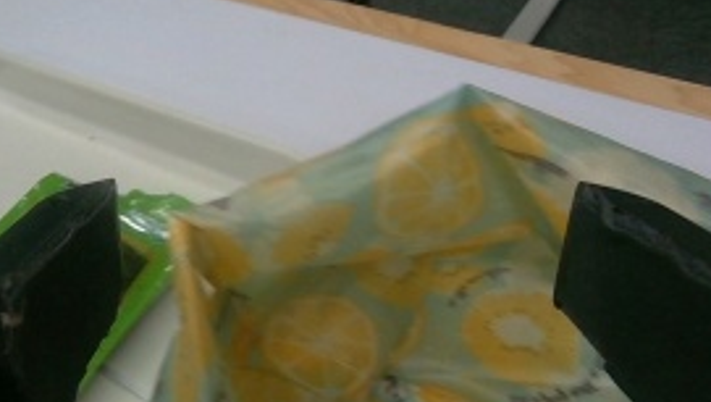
How far from the camera would you say pixel 413,6 is? I need it in inches. Number only.

64.5

camera to pixel 174,3 distance pls
I need it in inches. Number only.

18.6

Work out how much farther pixel 14,98 lies from the camera than pixel 289,203 does. I need it in inches. Number only.

8.2

I need to know: is pixel 114,32 nearer the camera than pixel 237,264 is?

No

What depth would a depth sensor at the camera report for pixel 140,82? I need it in inches. Number only.

15.8

how far between pixel 114,32 and pixel 289,203
I need it in inches. Number only.

13.8

